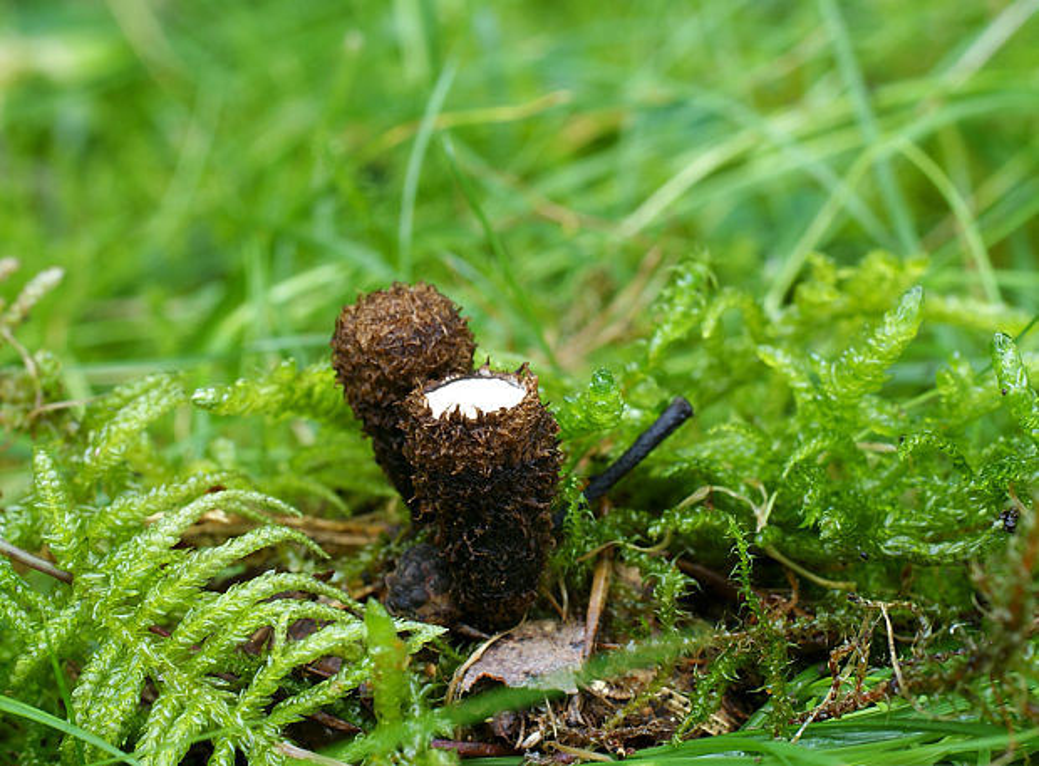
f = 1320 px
The straight-line distance between point (126, 431) and the dark twig at (634, 453) is 0.03m.
As the crow flies, the brown fungus cup at (486, 486) to the dry brown leaf at (528, 657) is 0.01m.
The image puts the feathery moss frond at (280, 396) at a depth of 0.08m.
The distance between the lens and the fungal stalk at (396, 362) is 0.07m.
